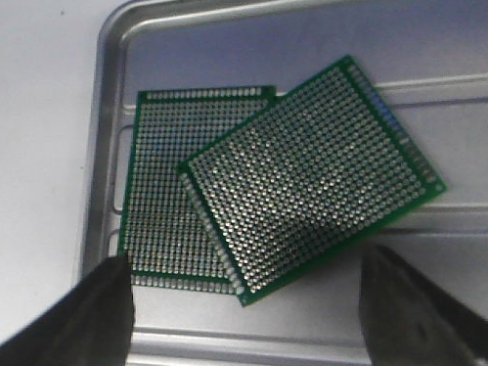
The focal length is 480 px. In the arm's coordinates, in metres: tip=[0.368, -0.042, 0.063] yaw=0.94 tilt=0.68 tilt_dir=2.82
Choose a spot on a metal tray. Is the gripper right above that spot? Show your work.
Metal tray: at (447, 26)
Going straight down, the gripper lands at: (288, 289)
Error right in the image ≈ 0.064 m
Error up in the image ≈ 0.092 m
Image right, in the arm's axes = (cos(yaw), sin(yaw)) = (cos(0.94), sin(0.94)) = (0.590, 0.808)
Image up, in the arm's axes = (-sin(yaw), cos(yaw)) = (-0.808, 0.590)
Move = error right × image right + error up × image up = 0.064 × (0.590, 0.808) + 0.092 × (-0.808, 0.590) = (-0.037, 0.106) m
Target = tip + move = (0.368, -0.042) + (-0.037, 0.106) = (0.331, 0.064) m
Distance to move = √((-0.037)² + 0.106²) = 0.112 m
Lined up (within 0.02 m)? 0.112 ≥ 0.02, so no
